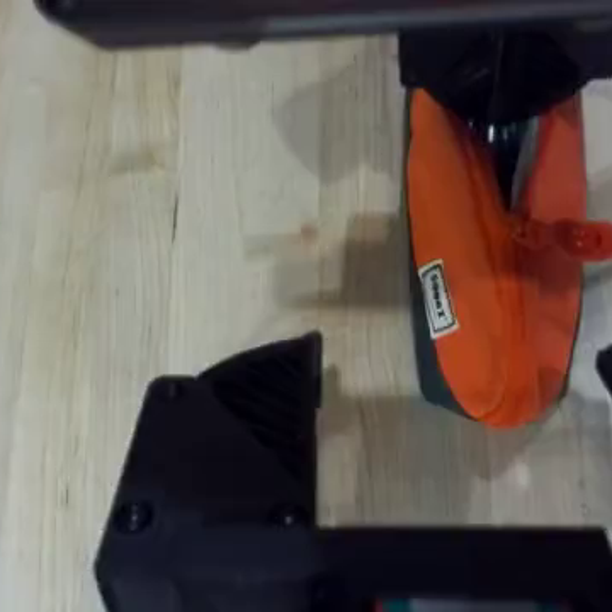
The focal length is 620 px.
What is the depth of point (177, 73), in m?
0.411
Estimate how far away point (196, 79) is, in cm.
40.9
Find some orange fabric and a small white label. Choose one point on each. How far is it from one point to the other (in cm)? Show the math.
Orange fabric: at (510, 281), depth ≈ 26.1 cm
Small white label: at (442, 322), depth ≈ 30.9 cm
Gap across the image ≈ 2.6 cm
Depth gap = 30.9 - 26.1 = 4.8 cm
Total distance = √(gap across the image² + depth gap²) = √(2.6² + 4.8²) = 5.5 cm
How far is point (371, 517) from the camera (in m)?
0.333
